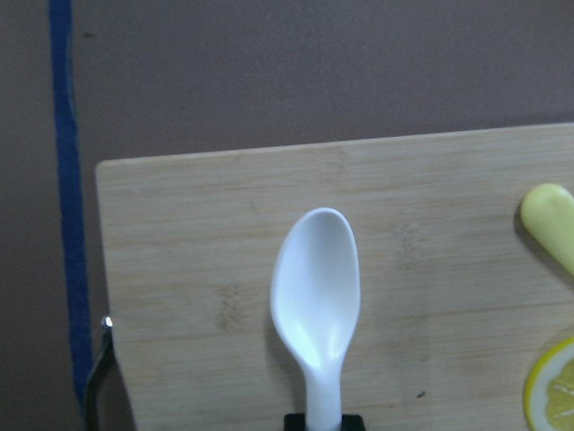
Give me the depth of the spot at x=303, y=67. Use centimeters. 18.0 centimeters
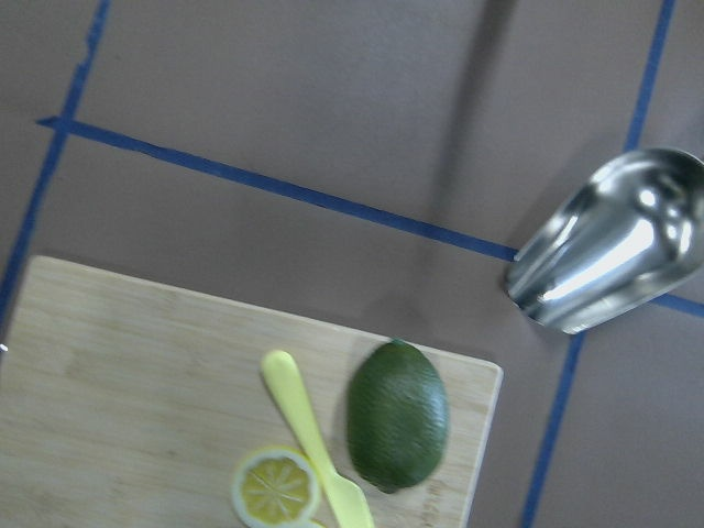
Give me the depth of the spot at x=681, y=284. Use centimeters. 38.4 centimeters
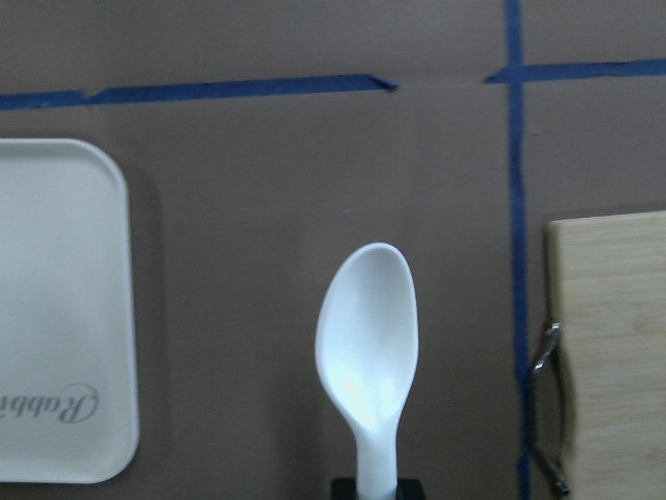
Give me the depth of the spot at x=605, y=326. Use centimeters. 29.8 centimeters
